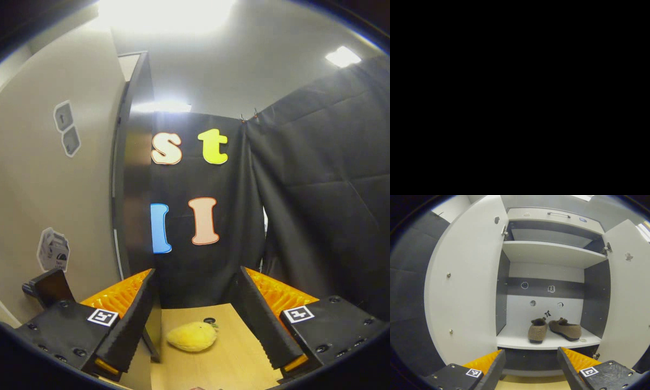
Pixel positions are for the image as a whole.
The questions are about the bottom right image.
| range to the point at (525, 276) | 63 cm. |
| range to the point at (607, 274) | 37 cm. |
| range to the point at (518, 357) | 43 cm. |
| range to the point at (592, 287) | 52 cm. |
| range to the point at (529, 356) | 44 cm. |
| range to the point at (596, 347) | 35 cm. |
